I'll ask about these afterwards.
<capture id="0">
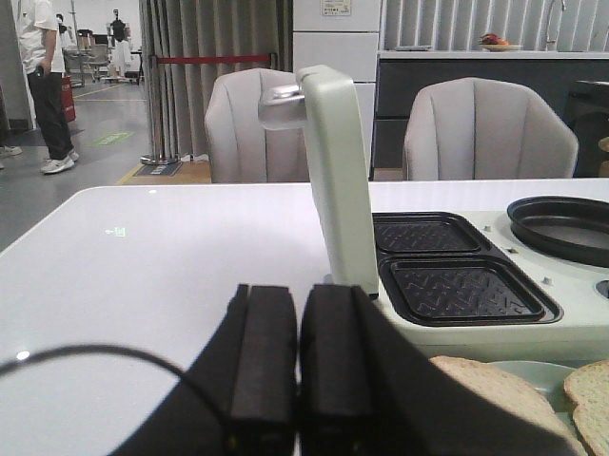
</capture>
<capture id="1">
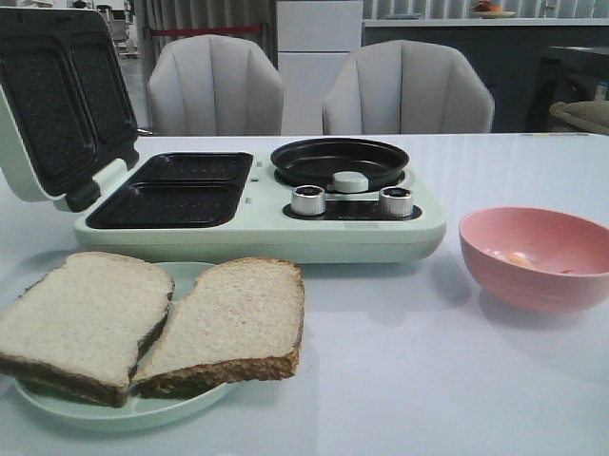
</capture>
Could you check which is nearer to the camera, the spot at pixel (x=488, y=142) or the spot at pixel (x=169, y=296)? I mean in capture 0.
The spot at pixel (x=169, y=296).

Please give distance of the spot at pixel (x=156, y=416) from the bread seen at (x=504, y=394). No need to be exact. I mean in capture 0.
Around 32 cm.

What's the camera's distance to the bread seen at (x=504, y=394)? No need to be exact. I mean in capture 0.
Around 33 cm.

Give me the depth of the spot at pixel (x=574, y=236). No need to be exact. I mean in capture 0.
Around 54 cm.

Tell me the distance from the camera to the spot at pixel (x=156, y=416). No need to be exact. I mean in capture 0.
Around 7 cm.

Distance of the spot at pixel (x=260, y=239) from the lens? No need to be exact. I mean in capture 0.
Around 65 cm.

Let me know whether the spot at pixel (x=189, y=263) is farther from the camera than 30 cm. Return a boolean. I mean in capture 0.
True

